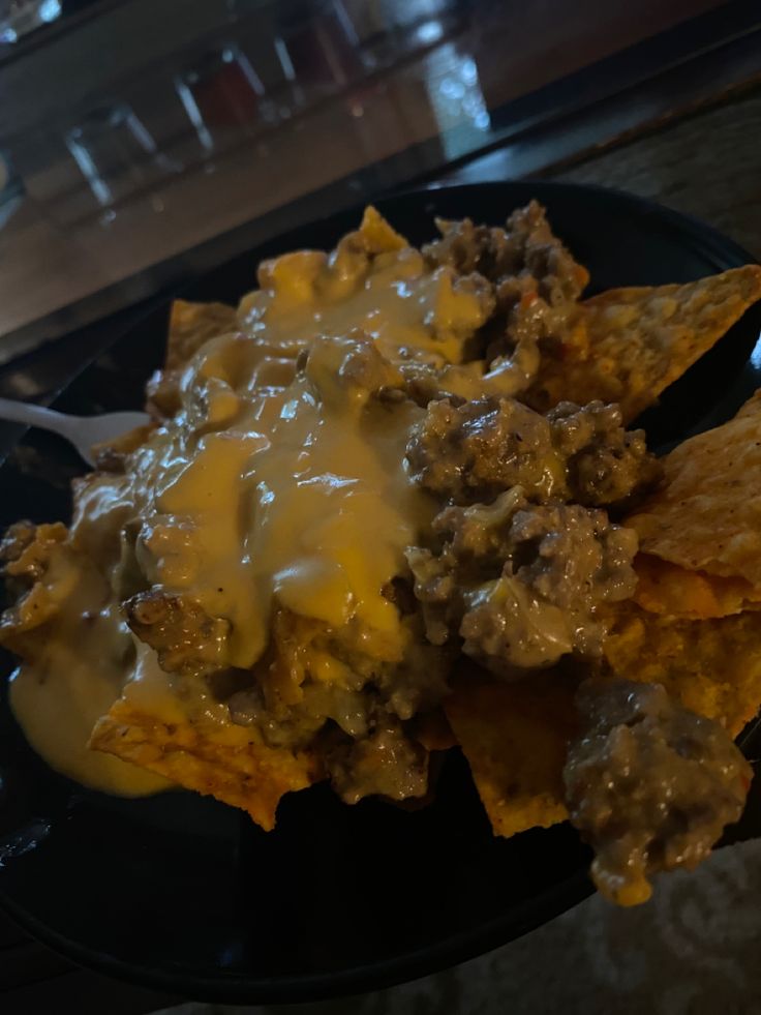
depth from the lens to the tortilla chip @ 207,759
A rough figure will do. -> 269 mm.
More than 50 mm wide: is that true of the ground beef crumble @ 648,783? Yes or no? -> No.
